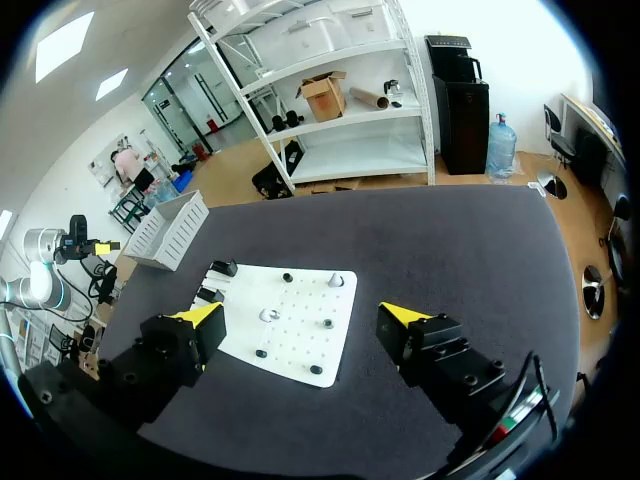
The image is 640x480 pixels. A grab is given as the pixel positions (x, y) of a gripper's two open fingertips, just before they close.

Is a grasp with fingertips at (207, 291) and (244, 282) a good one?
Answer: No

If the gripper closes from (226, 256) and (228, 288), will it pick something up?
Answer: Yes

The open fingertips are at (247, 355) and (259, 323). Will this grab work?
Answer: No

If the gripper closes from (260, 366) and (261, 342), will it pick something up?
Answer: Yes

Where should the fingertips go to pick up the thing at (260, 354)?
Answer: [[262, 365], [264, 343]]

